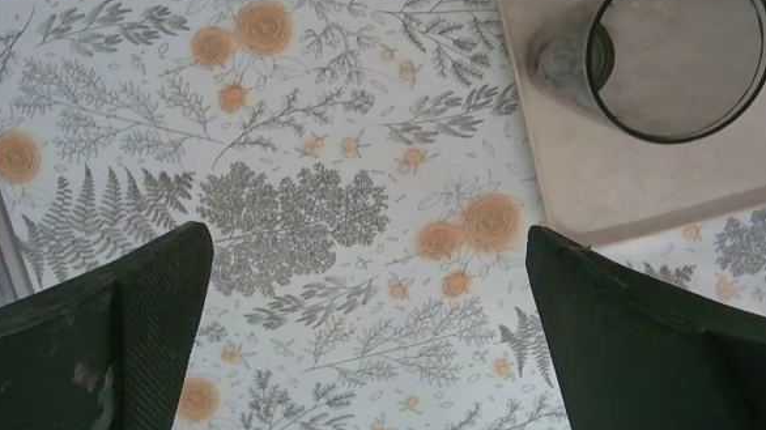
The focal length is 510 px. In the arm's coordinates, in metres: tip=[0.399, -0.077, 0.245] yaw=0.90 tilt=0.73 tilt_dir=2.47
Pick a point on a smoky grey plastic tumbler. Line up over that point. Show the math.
Smoky grey plastic tumbler: at (681, 45)
Spot straight below the gripper: (371, 150)
Error right in the picture ~ 0.173 m
Error up in the picture ~ 0.068 m
Picture right, in the arm's axes = (cos(yaw), sin(yaw)) = (cos(0.90), sin(0.90)) = (0.622, 0.783)
Picture up, in the arm's axes = (-sin(yaw), cos(yaw)) = (-0.783, 0.622)
Move = error right * picture right + error up * picture up = 0.173 * (0.622, 0.783) + 0.068 * (-0.783, 0.622) = (0.054, 0.178) m
New position = tip + move = (0.399, -0.077) + (0.054, 0.178) = (0.453, 0.101) m
Length of the move = sqrt(0.054**2 + 0.178**2) = 0.186 m
Already lined up (within 0.02 m)? 0.186 >= 0.02, so no
